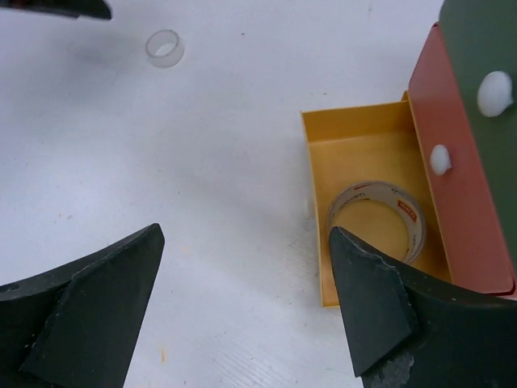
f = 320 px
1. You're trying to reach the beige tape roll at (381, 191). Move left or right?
Right.
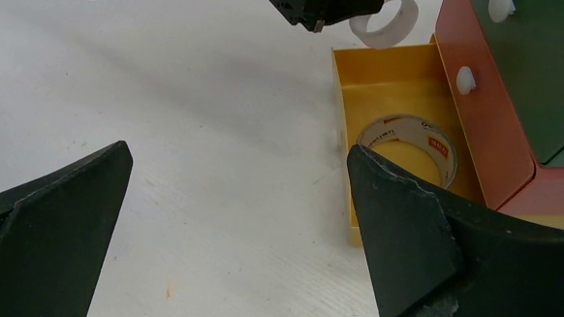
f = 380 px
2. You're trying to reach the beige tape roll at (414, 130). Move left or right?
Right.
